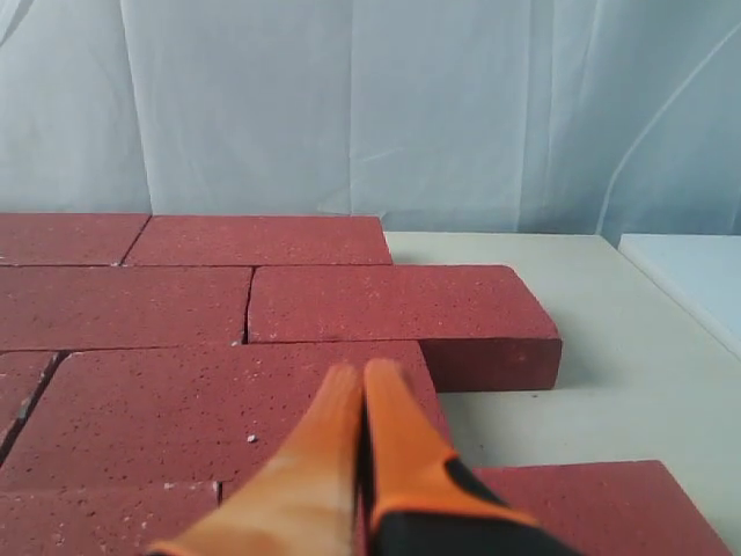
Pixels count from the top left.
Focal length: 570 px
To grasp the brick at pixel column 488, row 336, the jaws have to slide right.
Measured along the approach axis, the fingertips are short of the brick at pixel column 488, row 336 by 26.9 centimeters.
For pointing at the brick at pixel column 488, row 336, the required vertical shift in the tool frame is down.
